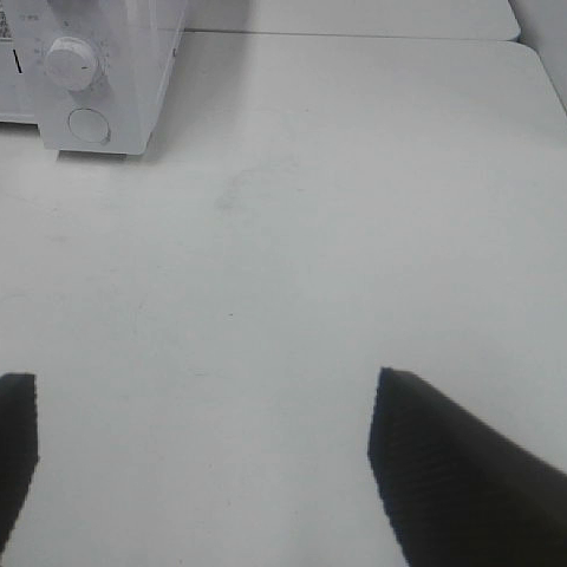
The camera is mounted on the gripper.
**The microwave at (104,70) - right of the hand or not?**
Nope

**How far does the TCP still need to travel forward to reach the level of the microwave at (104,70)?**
About 15.1 inches

